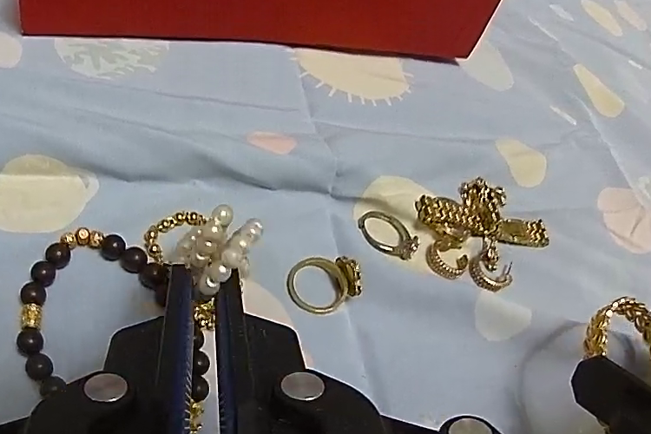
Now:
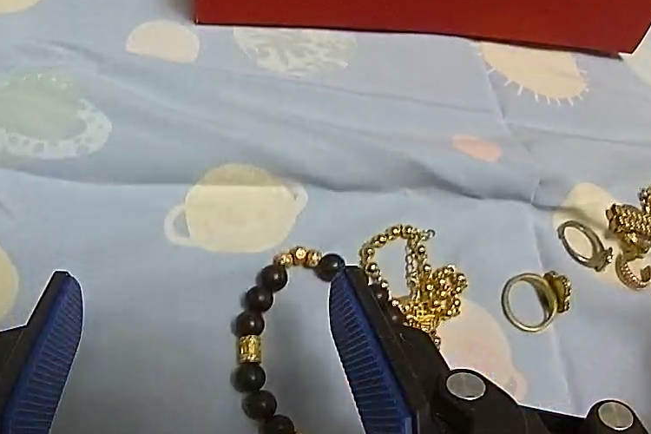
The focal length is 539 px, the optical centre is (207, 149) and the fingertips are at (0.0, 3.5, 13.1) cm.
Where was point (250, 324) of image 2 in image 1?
[32, 294]
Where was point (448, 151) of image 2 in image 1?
[241, 145]
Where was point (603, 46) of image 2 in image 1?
[434, 51]
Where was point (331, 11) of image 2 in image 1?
[152, 22]
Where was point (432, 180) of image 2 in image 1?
[220, 171]
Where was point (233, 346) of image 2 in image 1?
[19, 314]
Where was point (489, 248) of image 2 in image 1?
[279, 235]
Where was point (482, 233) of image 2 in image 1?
[272, 220]
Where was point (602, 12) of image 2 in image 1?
[434, 19]
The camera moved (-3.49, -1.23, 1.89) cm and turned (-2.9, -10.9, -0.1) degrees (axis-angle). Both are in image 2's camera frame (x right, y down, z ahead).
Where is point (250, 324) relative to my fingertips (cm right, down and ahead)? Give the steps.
In image 1: (32, 294)
Lens distortion: too large to triangulate
Depth by eye: about 14.4 cm
Right of the camera: about 1.2 cm
Down from the camera: about 4.9 cm
From the fingertips = (right, down, depth) - fingertips = (1.2, 4.9, 14.4) - (0.0, 3.5, 13.1) = (1.2, 1.4, 1.3) cm
Between the fingers? maybe
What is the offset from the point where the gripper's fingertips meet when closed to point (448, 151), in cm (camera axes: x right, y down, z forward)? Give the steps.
In image 1: (241, 145)
Lens distortion: too large to triangulate
Depth by eye: about 17.7 cm
Right of the camera: about 8.5 cm
Down from the camera: about 0.1 cm
From the fingertips = (right, down, depth) - fingertips = (8.5, 0.1, 17.7) - (0.0, 3.5, 13.1) = (8.5, -3.4, 4.6) cm
Between the fingers? no
